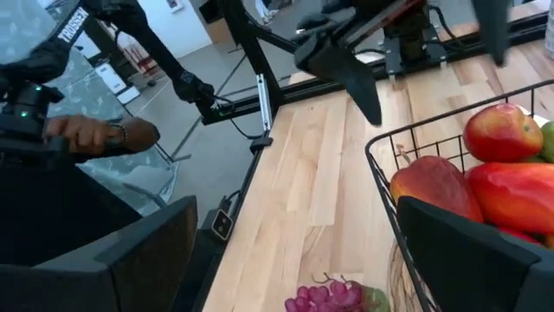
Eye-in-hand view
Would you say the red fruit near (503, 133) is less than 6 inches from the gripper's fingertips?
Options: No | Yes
No
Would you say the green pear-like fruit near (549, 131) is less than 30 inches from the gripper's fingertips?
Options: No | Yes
Yes
